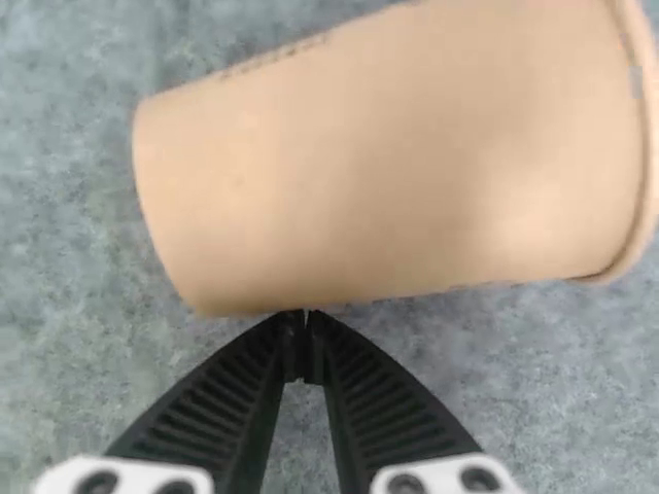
| depth to the spot at 64,302 | 13.6 cm |
| the spot at 530,178 range from camera | 7.9 cm |
| farther target (the spot at 60,49, the spot at 370,427) | The spot at 60,49 |
| depth reading for the spot at 104,297 | 13.6 cm |
